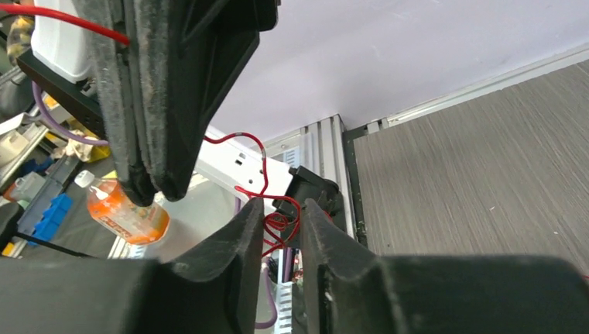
camera proximity the spot at pixel column 96, row 236 vs the spot at pixel column 148, row 73: The spot at pixel column 148, row 73
closest between the spot at pixel column 189, row 17 and the spot at pixel column 85, row 90: The spot at pixel column 189, row 17
the spot at pixel column 25, row 215 depth: 284.2 centimeters
camera range to the spot at pixel column 500, row 76: 60.4 centimeters
